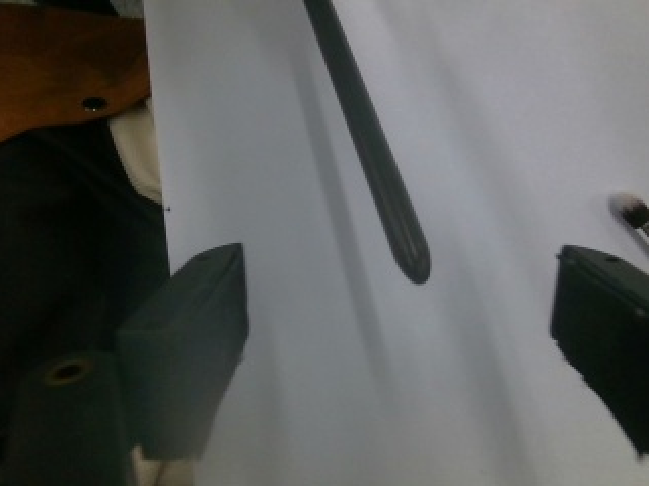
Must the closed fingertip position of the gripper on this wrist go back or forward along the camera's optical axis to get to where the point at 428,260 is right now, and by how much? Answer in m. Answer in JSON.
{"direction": "back", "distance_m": 0.022}

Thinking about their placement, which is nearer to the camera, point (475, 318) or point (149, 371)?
point (149, 371)

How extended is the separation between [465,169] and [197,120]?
0.371 feet

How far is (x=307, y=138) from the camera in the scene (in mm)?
180

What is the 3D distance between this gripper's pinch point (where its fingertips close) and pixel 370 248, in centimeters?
5.6

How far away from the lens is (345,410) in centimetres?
15.9

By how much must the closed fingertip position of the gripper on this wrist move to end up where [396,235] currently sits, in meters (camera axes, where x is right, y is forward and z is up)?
(-0.003, -0.021, 0.008)

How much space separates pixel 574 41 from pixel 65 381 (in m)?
0.191

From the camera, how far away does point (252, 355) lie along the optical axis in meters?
0.171

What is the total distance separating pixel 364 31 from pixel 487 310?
0.123 m

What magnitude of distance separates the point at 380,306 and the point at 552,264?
2.51 inches

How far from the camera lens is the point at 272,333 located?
170 mm

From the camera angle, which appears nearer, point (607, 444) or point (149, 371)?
point (149, 371)

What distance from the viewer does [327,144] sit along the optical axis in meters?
0.177

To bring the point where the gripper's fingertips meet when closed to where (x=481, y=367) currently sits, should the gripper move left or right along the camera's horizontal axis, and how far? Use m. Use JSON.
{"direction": "right", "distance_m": 0.037}

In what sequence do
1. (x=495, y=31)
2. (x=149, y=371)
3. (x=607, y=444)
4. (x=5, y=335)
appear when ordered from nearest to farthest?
(x=149, y=371)
(x=607, y=444)
(x=495, y=31)
(x=5, y=335)

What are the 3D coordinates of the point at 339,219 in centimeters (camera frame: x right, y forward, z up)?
(0.6, 17.1, 0.9)

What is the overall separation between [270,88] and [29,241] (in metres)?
0.149

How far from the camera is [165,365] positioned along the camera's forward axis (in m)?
0.067

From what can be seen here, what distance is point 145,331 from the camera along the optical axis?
0.067 meters

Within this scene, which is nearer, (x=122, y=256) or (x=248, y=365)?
(x=248, y=365)

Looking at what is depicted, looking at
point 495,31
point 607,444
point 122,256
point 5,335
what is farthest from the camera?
point 122,256

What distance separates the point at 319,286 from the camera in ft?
0.554

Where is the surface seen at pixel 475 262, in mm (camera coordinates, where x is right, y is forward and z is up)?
(55, 157, -7)

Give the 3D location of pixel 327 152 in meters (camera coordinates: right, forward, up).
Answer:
(0.002, 0.177, 0.036)

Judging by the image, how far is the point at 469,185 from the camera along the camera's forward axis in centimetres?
16.2

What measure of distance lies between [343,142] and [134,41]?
0.264m
